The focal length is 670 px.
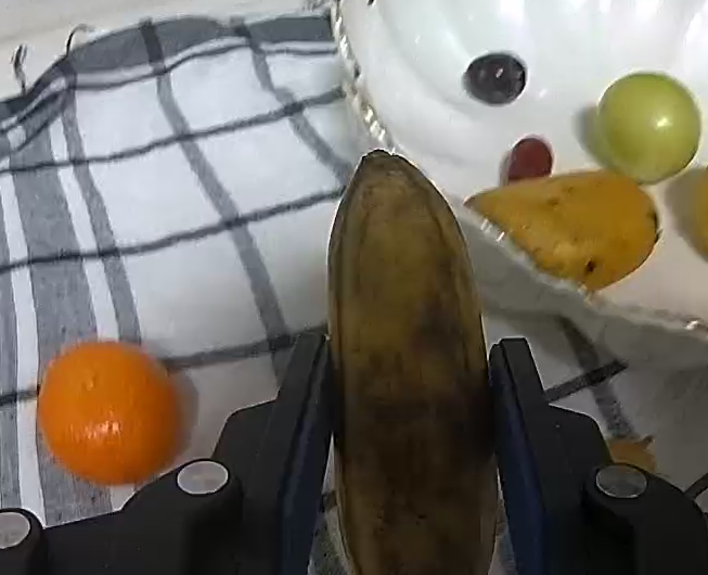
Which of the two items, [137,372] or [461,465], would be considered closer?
[461,465]

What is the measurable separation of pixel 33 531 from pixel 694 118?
0.280 m

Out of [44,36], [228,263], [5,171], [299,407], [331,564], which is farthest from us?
[44,36]

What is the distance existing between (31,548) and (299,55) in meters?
0.316

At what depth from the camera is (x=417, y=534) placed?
10.1 cm

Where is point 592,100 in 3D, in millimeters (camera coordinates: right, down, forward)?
(124, -95, 321)

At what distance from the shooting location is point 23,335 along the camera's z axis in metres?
0.234

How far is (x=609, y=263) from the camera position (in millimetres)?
218

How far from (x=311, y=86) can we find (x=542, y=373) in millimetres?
187

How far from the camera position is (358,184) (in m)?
0.117

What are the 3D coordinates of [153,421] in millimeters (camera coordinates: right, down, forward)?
(-59, 40, 187)

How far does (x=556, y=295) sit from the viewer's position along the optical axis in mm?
183

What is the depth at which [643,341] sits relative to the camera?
0.179m

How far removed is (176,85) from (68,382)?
0.196 metres

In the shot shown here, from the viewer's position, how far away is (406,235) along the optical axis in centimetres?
11.1

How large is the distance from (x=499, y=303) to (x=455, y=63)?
0.135 meters

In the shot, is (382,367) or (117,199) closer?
(382,367)

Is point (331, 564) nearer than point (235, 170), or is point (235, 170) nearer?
point (331, 564)

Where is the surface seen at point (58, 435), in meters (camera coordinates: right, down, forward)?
(-0.087, 0.046, 0.180)

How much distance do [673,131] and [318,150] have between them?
0.523 feet

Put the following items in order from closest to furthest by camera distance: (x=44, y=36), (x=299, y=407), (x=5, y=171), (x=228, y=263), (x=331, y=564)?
(x=299, y=407)
(x=331, y=564)
(x=228, y=263)
(x=5, y=171)
(x=44, y=36)

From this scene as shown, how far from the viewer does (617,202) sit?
22.3cm

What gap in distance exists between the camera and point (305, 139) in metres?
0.306
